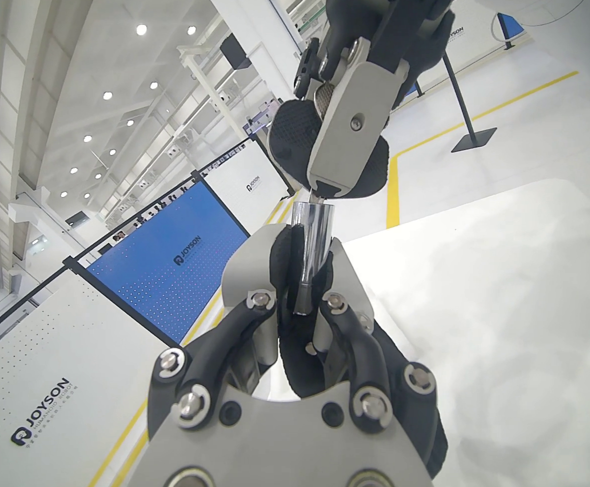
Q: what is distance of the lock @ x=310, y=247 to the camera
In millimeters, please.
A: 101
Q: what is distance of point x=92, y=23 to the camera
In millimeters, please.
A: 2955
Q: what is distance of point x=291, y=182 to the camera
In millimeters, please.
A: 4195
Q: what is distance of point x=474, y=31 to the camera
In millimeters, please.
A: 3522
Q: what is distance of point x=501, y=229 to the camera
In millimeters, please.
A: 460
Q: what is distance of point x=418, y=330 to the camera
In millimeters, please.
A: 406
